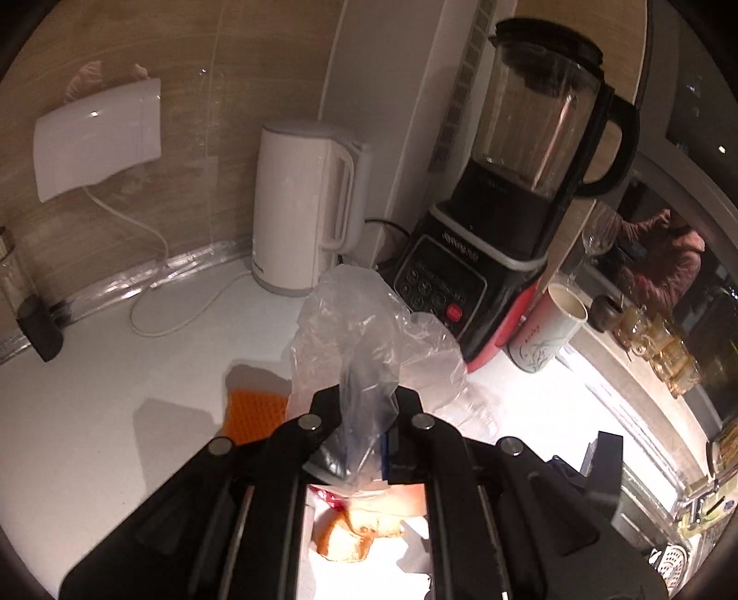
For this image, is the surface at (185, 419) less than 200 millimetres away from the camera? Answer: Nope.
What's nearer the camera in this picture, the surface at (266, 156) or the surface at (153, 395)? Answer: The surface at (153, 395).
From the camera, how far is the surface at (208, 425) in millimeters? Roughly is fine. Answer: 266 millimetres.
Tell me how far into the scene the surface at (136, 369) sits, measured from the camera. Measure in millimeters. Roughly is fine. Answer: 283 millimetres.
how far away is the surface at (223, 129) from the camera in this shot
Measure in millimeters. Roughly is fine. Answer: 331 millimetres.
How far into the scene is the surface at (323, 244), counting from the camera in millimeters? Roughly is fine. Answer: 394 millimetres.
